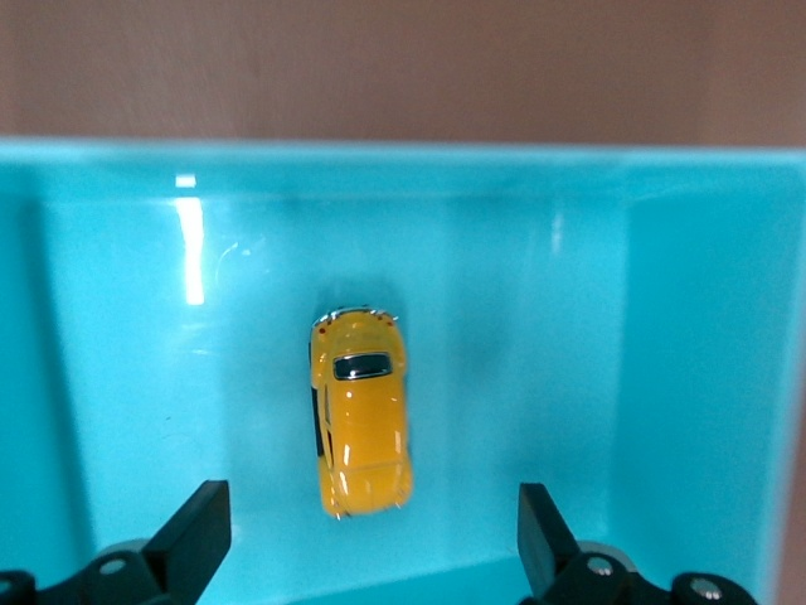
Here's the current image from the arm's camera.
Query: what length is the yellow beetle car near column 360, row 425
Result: Approx. 0.093 meters.
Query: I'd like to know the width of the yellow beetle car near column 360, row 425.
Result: Approx. 0.041 meters.
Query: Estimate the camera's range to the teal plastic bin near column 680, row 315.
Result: Approx. 0.241 meters.
